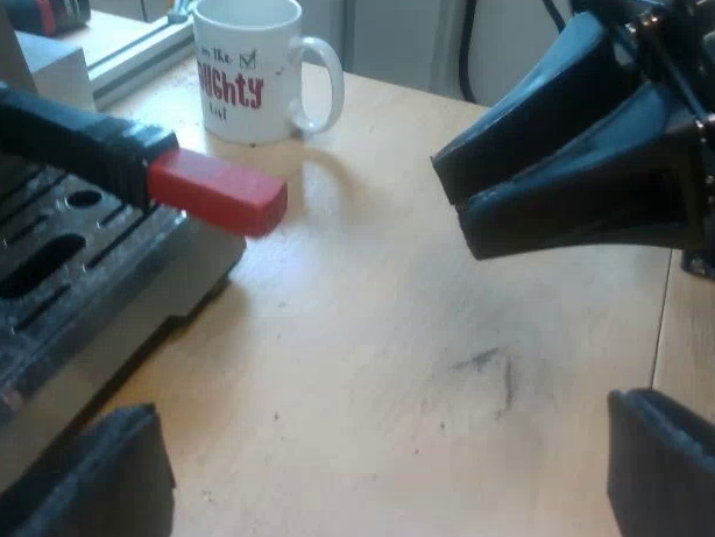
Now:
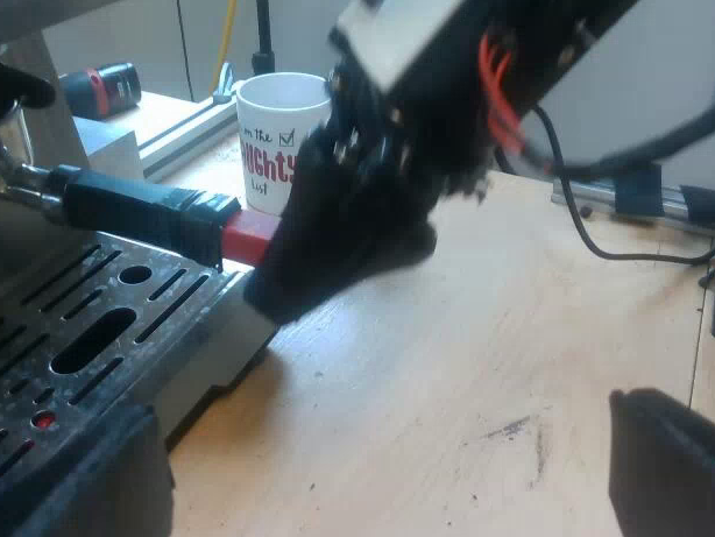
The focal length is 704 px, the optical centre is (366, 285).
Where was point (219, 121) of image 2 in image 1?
[174, 42]
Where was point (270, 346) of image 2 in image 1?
[231, 275]
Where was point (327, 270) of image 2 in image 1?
moved
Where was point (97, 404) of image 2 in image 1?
[44, 331]
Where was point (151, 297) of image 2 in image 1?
[102, 223]
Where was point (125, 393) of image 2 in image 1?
[74, 320]
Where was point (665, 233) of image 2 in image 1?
hidden
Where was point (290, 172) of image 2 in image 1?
[251, 97]
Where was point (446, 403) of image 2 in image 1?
[413, 335]
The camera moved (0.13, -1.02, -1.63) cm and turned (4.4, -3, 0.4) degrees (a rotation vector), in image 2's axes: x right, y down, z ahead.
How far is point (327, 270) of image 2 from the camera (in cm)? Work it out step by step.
In image 1: it moved, so can't triangulate
Estimated depth: about 27.2 cm
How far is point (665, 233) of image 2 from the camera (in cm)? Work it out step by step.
In image 1: hidden, so can't triangulate
Estimated depth: about 58.8 cm
